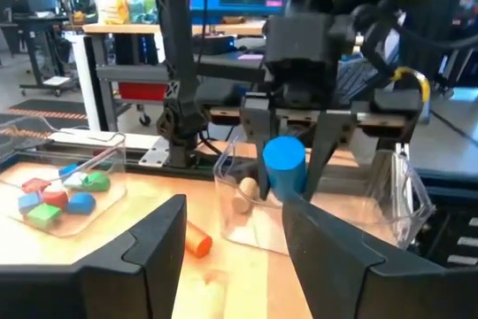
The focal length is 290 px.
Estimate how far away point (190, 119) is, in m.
0.505
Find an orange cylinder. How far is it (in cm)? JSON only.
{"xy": [197, 238], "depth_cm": 38.2}
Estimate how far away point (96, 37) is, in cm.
208.4
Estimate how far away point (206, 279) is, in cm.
35.8
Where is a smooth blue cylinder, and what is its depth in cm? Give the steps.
Location: (283, 151)
Edge pixels: (266, 169), (305, 167)
Apparent span = sqrt((305 - 266)^2 + (169 - 167)^2) = 39 px
Real span ≈ 2.9 cm
Depth = focal length * real span / apparent span = 290 * 2.9 / 39 = 21.6 cm
